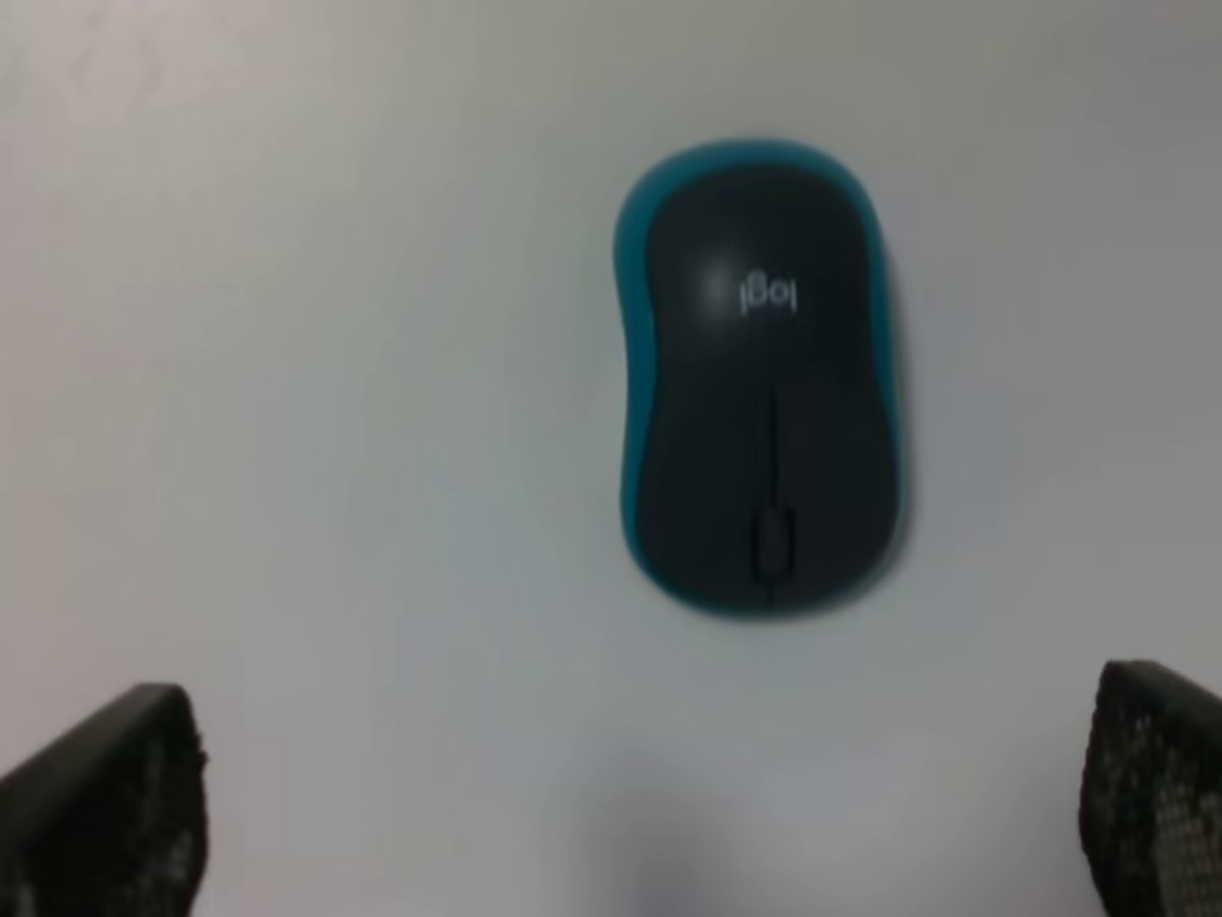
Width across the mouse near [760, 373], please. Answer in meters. The mouse near [760, 373]: about 0.055m.
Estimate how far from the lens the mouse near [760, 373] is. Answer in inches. 8.4in or so.
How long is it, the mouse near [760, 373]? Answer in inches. around 3.7in
